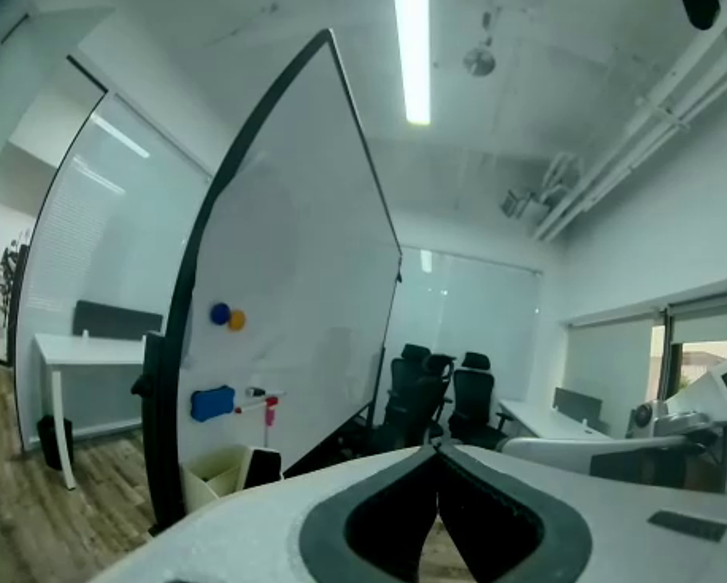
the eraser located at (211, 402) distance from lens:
12.1 inches
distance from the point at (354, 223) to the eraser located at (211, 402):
23.1 inches
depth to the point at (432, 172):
121.9 inches
